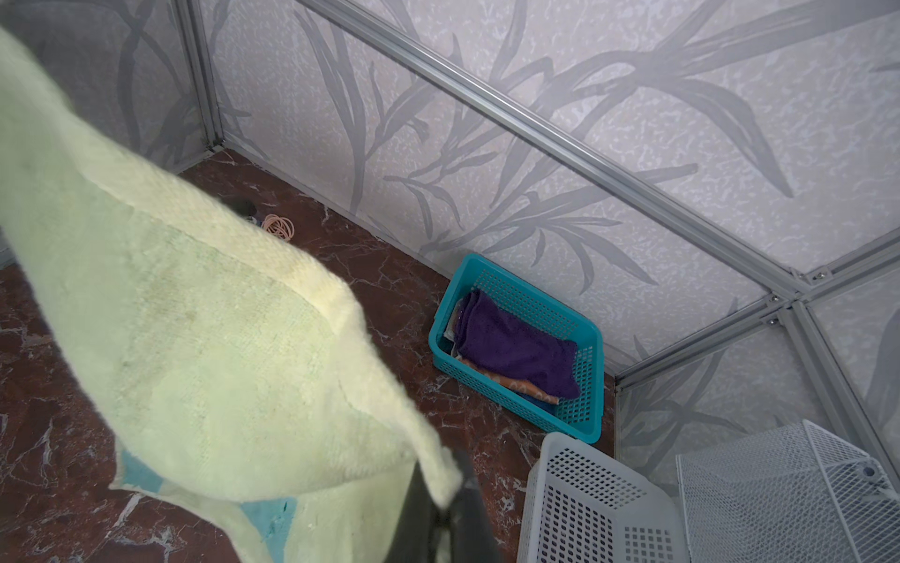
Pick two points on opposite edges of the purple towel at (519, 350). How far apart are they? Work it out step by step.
Physical size: about 27.6 cm
Endpoints: (459, 317), (574, 380)
Size in pixels = sqrt((574 - 459)^2 + (380 - 317)^2) = 131 px
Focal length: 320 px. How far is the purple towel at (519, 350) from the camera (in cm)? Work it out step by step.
Distance = focal length * physical size / size in pixels = 320 * 27.6 / 131 = 67.4 cm
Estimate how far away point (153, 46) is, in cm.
61.1
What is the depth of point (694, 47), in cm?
41.3
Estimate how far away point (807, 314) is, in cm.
51.3
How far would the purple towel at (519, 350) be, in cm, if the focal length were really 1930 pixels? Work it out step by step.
Distance = focal length * physical size / size in pixels = 1930 * 27.6 / 131 = 406.6 cm
